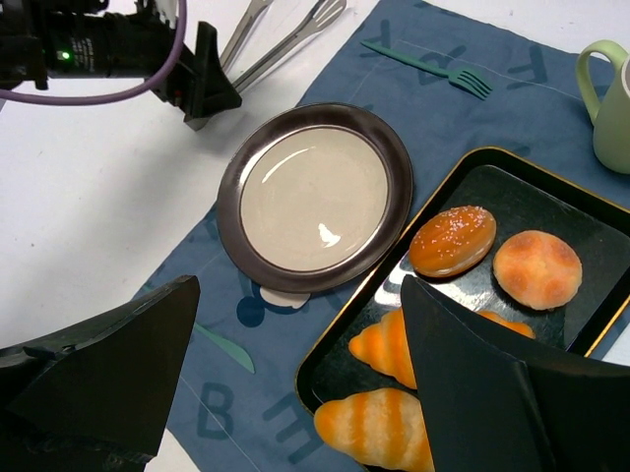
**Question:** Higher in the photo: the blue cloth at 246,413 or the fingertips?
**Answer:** The fingertips.

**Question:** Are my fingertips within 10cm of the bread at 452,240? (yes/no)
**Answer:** No.

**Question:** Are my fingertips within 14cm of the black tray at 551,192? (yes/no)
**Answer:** No.

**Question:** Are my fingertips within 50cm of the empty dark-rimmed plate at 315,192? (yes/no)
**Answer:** Yes.

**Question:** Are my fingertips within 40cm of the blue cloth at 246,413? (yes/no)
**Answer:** Yes.

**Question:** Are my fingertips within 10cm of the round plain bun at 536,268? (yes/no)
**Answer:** No.

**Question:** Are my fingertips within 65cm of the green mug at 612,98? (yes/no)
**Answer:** Yes.

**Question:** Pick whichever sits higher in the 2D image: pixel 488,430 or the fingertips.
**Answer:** The fingertips.

